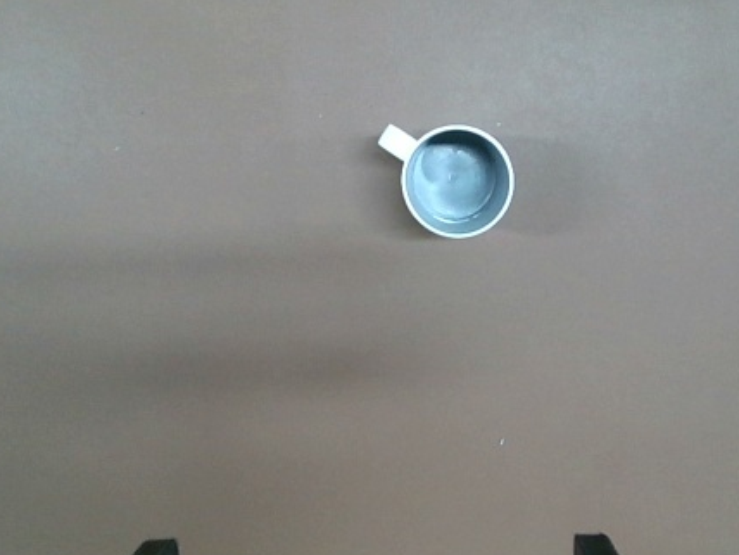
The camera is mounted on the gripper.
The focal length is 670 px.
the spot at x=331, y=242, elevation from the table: 0 cm
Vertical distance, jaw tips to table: 45 cm
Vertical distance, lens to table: 60 cm
